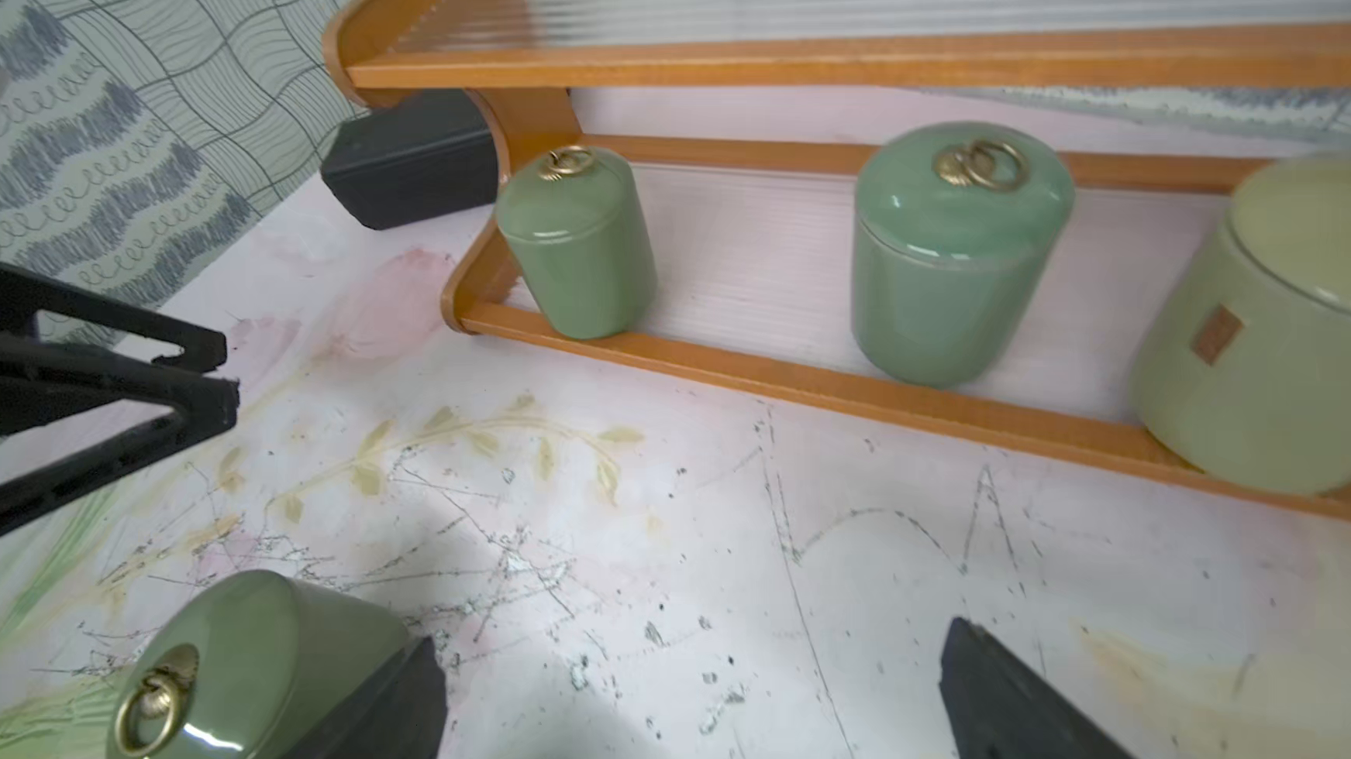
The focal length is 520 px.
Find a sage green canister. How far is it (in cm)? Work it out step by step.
Position in the image: (1287, 363)
Opposite edges: (1285, 162), (1285, 492)
Apparent size = 492 - 162 = 330 px
Actual size ≈ 10.9 cm
Distance = focal length * actual size / apparent size = 520 * 10.9 / 330 = 17.2 cm
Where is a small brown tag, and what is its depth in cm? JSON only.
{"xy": [1220, 327], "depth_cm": 17.5}
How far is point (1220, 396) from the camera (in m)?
0.18
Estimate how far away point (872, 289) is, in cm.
23.4
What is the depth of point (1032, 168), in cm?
19.5
